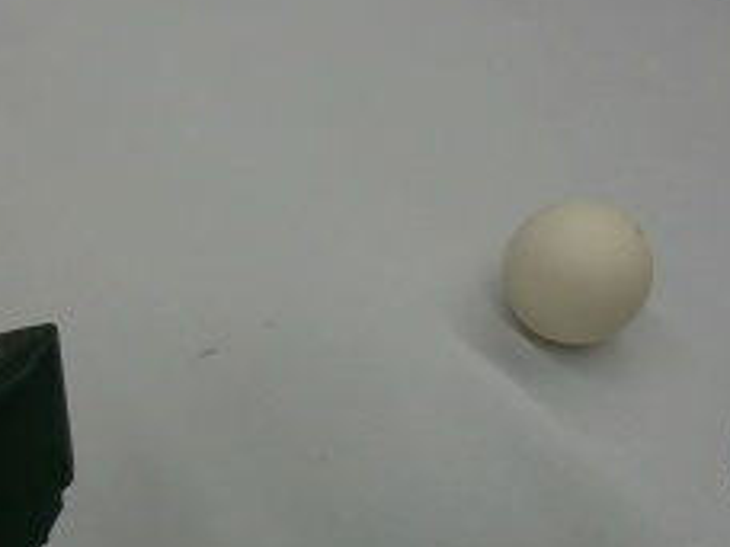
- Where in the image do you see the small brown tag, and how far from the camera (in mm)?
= No small brown tag in this image
